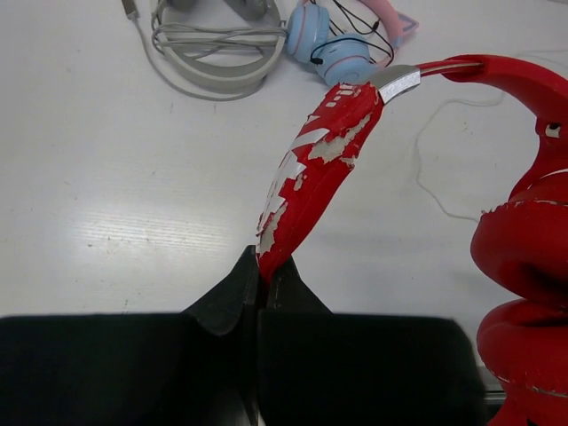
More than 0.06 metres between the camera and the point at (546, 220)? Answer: Yes
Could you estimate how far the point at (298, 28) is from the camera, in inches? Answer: 19.7 inches
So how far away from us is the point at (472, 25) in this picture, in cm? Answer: 64.5 centimetres
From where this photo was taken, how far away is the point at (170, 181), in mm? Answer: 504 millimetres
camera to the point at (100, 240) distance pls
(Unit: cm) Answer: 47.5 centimetres
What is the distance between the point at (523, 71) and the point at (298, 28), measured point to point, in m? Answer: 0.447 metres
